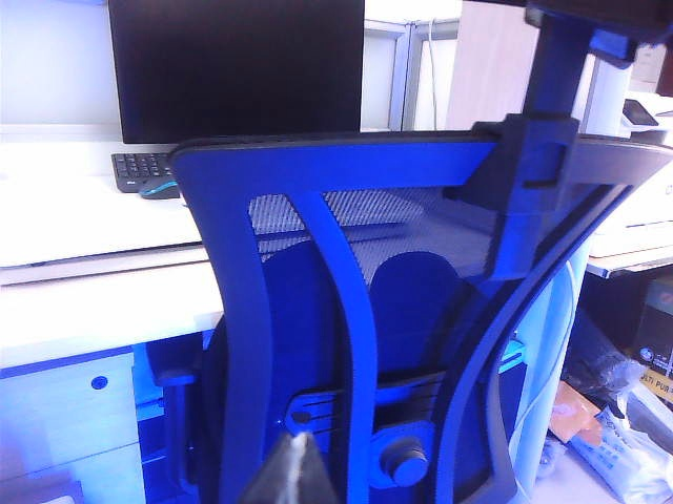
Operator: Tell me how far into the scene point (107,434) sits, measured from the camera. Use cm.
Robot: About 79.7 centimetres.
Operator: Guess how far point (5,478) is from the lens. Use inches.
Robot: About 28.6 inches.
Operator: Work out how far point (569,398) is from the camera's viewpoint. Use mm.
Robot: About 1209 millimetres.
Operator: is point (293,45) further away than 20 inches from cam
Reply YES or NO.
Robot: YES.
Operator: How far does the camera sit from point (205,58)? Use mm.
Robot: About 971 millimetres.
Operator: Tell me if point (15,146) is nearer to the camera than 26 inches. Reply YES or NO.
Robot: NO.
